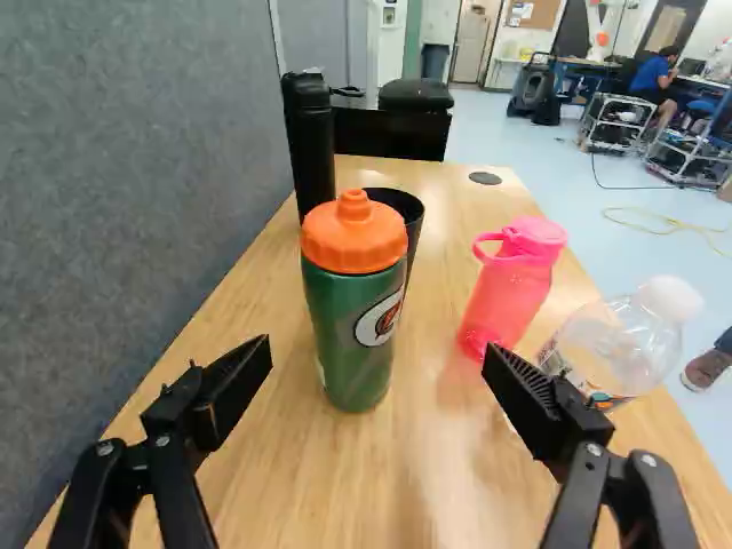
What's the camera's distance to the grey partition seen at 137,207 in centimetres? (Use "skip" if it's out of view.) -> About 30.1 cm.
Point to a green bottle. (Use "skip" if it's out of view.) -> 356,332
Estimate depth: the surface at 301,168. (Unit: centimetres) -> About 45.0 cm.
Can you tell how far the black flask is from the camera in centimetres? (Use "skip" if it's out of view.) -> About 41.9 cm.
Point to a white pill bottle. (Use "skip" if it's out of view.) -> skip
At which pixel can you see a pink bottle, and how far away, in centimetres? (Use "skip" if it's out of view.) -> 510,285, 26.1 cm
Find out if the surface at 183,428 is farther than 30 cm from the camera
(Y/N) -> N.
